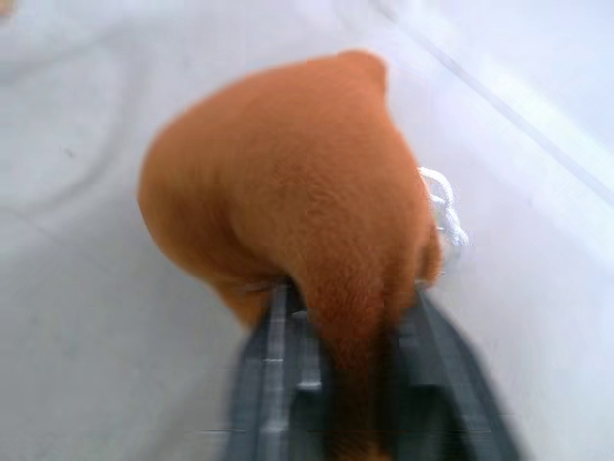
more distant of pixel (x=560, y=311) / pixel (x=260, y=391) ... Pixel (x=560, y=311)
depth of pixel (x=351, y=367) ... 0.065 metres
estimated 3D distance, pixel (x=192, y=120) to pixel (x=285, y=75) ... 0.024 metres
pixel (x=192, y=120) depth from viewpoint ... 0.086 metres
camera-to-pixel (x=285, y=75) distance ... 0.080 metres
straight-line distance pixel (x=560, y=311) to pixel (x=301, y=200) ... 0.108 metres
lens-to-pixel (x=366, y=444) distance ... 0.068 metres
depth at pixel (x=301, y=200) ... 0.067 metres
